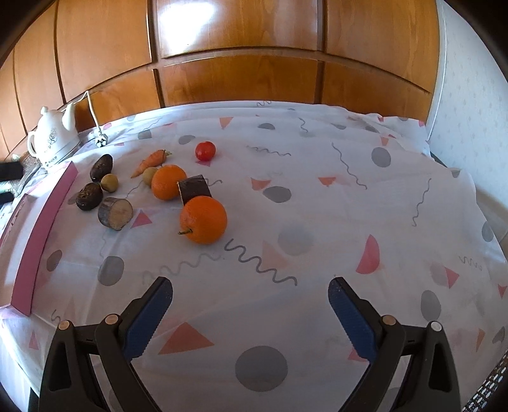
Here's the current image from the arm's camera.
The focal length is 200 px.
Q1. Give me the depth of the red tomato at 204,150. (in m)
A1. 0.250 m

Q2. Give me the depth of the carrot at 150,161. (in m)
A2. 0.248 m

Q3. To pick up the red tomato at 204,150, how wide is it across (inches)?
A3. 1.2 in

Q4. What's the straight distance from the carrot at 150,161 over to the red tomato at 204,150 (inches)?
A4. 3.3 in

